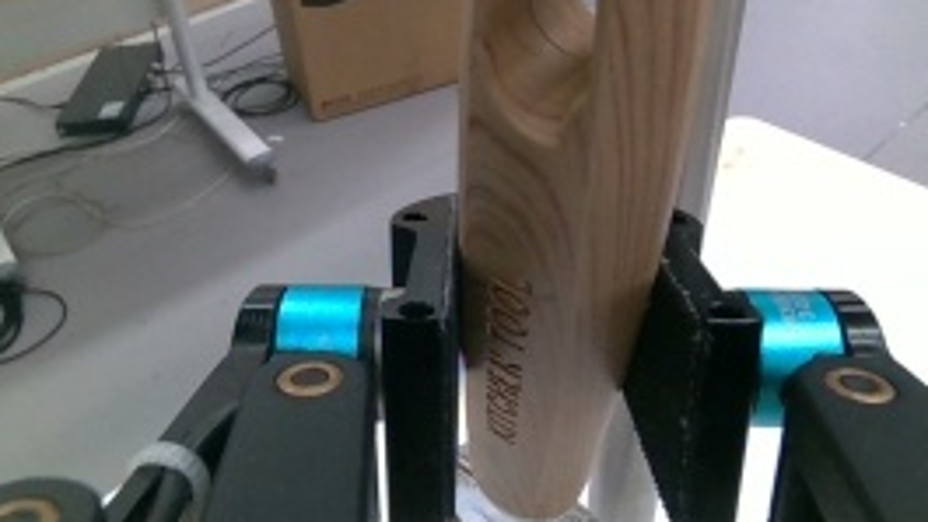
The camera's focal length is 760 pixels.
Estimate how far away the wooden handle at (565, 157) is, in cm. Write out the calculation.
True size ≈ 2.4 cm
Edges: (462, 151), (679, 164)
Apparent size = √((679 − 462)² + (164 − 151)²) = 217 px
Depth = focal length × true size / apparent size = 760 × 2.4 / 217 = 8.4 cm
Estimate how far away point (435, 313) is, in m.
0.080
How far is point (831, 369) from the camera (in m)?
0.073
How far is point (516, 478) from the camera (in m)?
0.108
